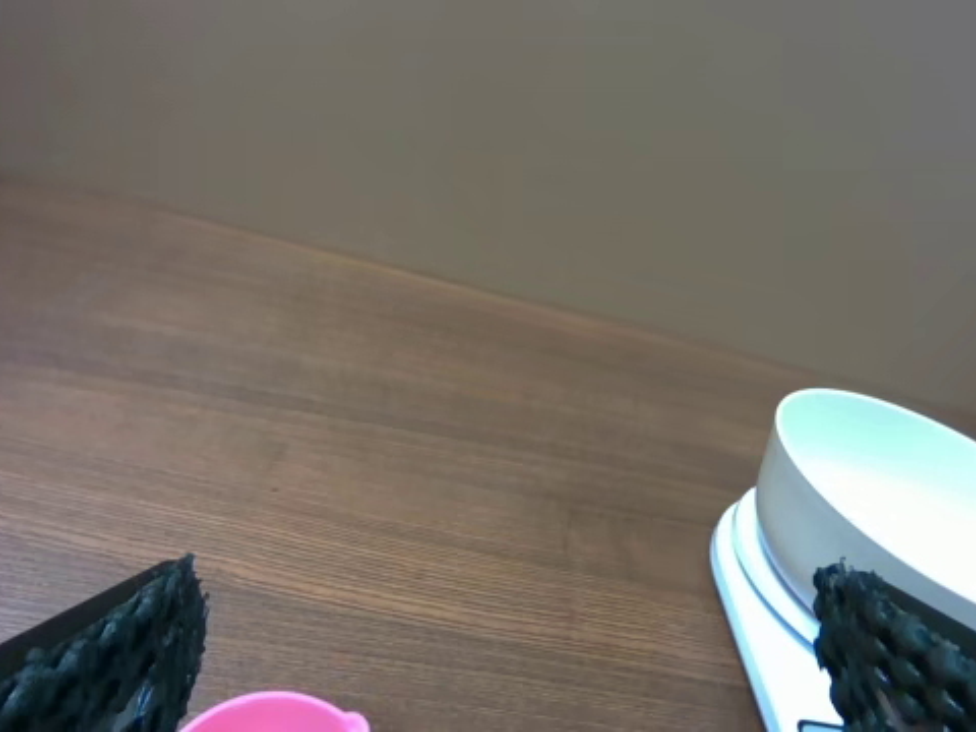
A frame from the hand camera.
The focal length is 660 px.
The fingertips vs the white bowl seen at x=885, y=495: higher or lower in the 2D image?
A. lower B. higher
A.
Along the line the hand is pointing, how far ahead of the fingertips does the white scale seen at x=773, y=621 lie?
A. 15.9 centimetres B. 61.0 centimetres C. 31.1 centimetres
A.
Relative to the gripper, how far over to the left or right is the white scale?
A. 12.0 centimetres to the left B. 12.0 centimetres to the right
B.
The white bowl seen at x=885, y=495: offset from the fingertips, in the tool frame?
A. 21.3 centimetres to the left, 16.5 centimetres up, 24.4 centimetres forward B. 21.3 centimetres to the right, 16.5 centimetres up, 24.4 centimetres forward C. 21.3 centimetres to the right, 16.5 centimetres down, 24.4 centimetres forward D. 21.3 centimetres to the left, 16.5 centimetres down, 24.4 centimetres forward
C.
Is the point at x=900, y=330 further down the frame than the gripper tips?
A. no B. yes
A.
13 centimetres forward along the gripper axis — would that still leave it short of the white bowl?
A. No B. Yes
B.
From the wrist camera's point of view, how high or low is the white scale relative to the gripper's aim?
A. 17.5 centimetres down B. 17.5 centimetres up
A.
